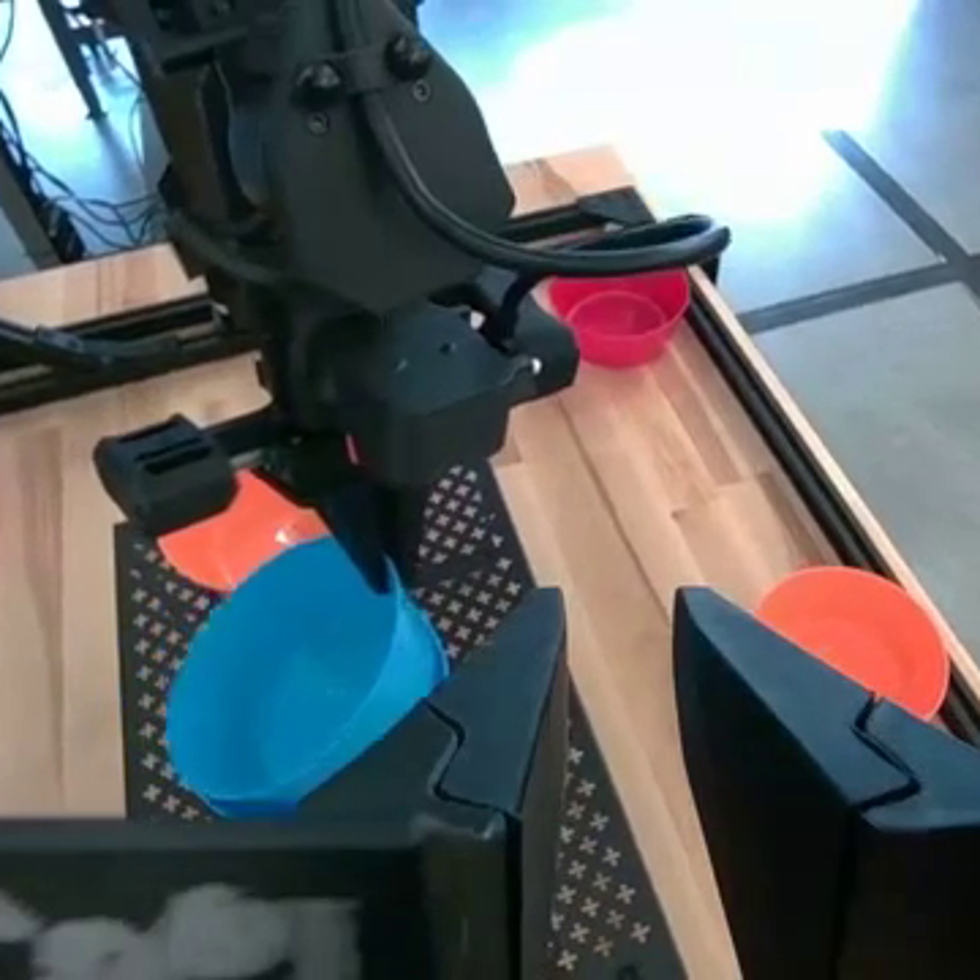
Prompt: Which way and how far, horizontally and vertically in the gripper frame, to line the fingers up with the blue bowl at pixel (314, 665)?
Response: Left by 4.9 in and down by 6.8 in.

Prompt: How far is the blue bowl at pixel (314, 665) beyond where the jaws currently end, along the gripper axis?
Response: 10.6 in.

